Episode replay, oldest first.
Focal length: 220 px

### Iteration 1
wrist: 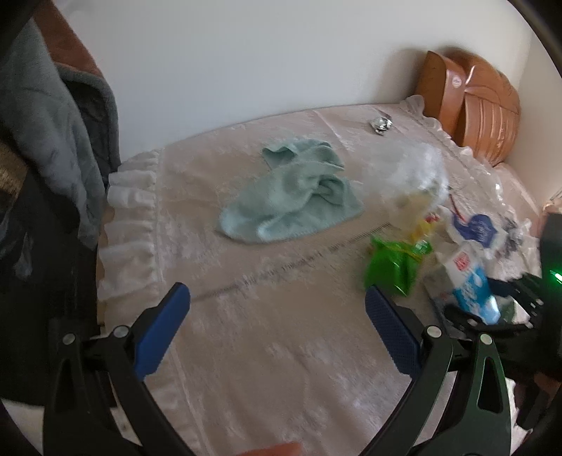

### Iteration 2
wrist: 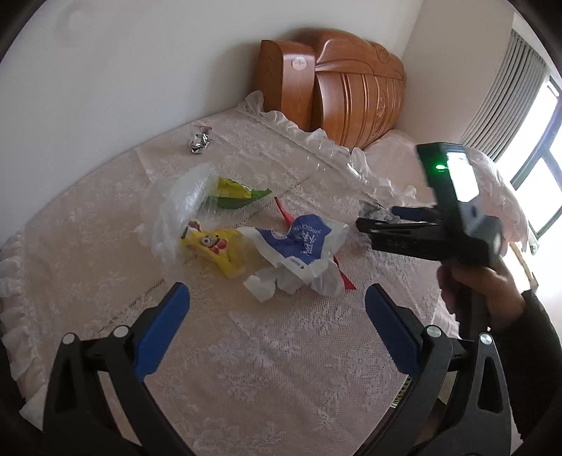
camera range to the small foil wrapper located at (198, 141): 34 cm

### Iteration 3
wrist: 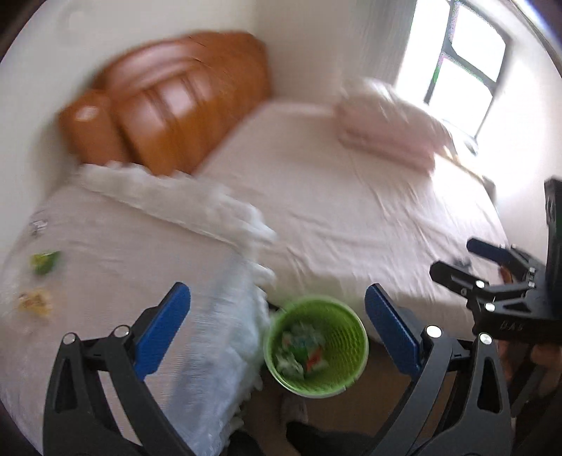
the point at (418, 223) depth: 80 cm
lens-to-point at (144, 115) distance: 51 cm
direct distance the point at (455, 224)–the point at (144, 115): 140 cm

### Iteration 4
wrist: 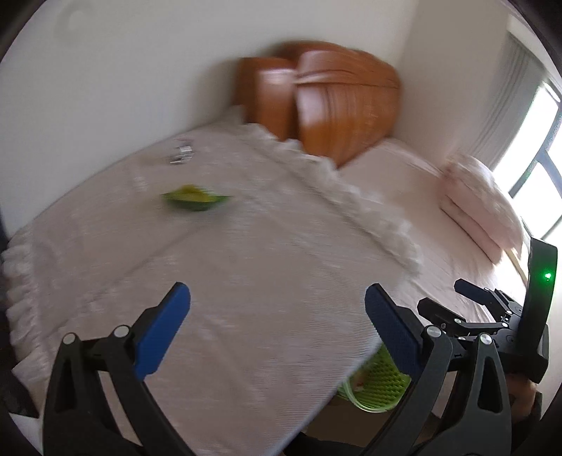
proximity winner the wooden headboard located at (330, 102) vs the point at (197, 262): the point at (197, 262)
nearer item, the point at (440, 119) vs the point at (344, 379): the point at (344, 379)

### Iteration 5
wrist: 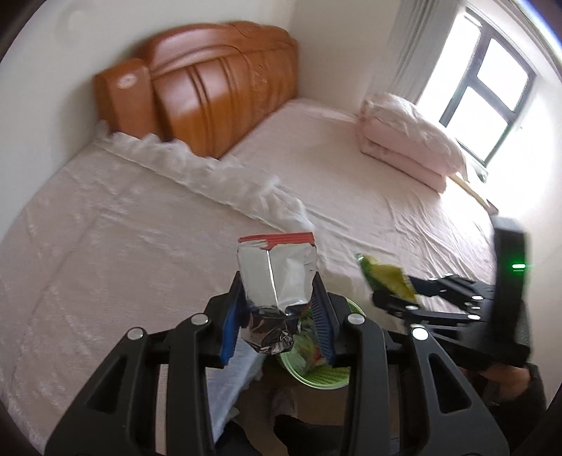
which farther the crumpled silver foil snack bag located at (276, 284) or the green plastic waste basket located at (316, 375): the green plastic waste basket
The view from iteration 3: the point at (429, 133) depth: 87 cm

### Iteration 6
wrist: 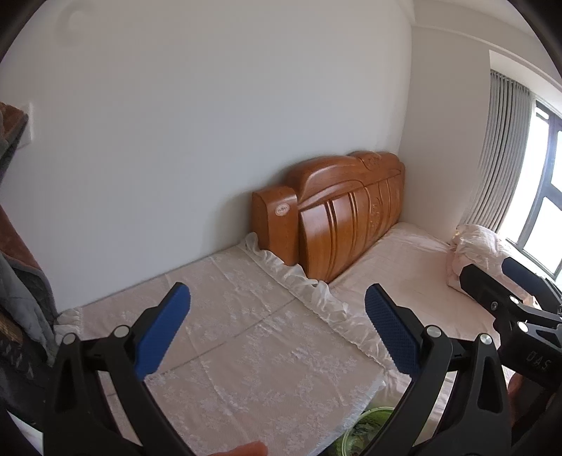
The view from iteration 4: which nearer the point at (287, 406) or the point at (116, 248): the point at (287, 406)
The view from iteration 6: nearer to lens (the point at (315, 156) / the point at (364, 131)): the point at (315, 156)
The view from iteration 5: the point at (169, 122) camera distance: 52 cm
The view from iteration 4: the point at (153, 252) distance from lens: 28 cm
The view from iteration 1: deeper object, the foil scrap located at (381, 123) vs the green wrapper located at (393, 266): the foil scrap
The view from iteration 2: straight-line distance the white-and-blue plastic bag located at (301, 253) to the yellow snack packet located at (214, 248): 9 cm
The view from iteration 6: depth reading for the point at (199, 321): 46 cm
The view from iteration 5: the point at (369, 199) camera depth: 90 cm
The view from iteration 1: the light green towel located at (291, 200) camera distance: 23 cm
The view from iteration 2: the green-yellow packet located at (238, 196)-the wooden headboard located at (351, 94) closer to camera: the green-yellow packet
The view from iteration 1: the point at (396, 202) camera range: 22 cm
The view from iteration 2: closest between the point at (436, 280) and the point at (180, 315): the point at (180, 315)
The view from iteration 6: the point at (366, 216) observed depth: 108 cm
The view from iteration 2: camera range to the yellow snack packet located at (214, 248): 21 cm
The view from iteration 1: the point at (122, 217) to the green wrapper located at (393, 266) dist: 35 cm
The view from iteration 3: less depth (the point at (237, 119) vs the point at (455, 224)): the point at (455, 224)
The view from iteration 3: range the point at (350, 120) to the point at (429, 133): 46 cm
